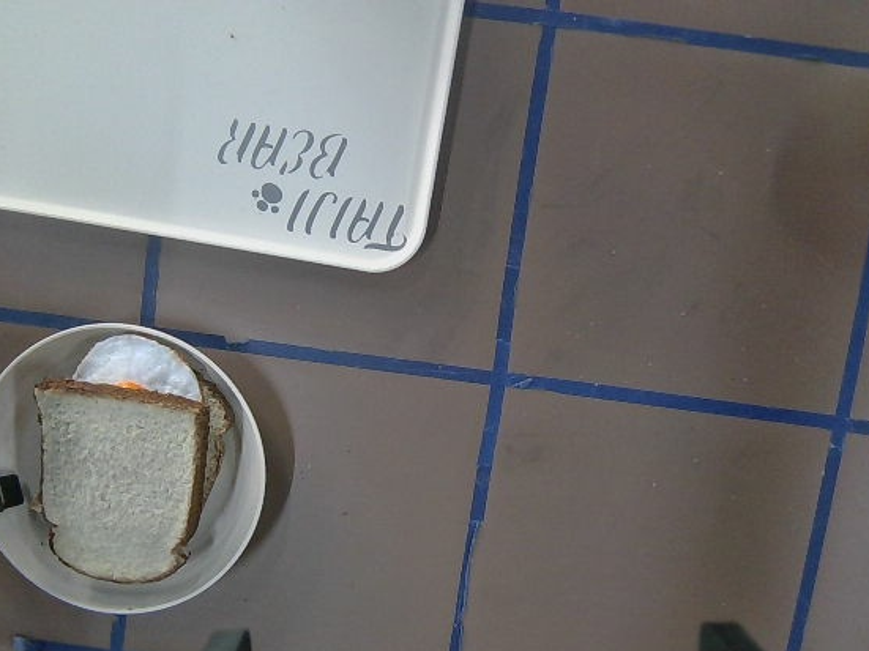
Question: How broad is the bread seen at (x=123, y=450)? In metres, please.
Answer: 0.107 m

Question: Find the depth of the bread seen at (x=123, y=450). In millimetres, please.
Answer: 468 mm

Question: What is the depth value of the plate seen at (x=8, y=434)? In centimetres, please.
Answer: 50.3 cm

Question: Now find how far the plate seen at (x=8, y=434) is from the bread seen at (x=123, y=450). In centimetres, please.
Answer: 10.1 cm

